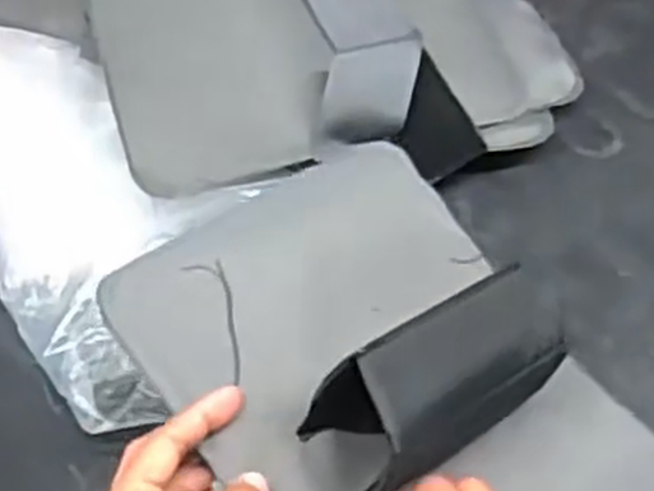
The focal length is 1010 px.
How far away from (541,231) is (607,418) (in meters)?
0.14

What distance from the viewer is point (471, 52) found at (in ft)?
2.16

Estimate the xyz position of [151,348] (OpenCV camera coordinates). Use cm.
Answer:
(-7.9, 4.6, 44.4)

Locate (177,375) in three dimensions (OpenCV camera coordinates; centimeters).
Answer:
(-6.7, 5.8, 44.3)

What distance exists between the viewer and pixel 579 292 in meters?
0.60

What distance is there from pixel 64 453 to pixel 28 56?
0.28 metres

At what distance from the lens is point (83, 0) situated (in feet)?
2.12

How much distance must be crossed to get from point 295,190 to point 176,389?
13.2 centimetres

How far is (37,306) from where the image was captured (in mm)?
572

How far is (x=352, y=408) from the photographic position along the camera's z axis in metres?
0.43

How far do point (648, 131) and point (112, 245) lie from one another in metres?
0.36

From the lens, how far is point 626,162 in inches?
26.87

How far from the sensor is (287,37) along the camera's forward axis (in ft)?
2.13

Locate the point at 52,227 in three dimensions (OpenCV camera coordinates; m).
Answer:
(-0.166, -0.010, 0.606)

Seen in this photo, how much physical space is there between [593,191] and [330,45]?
194mm

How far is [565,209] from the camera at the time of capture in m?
0.66

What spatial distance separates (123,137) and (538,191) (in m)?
0.27

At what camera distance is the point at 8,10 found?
0.68m
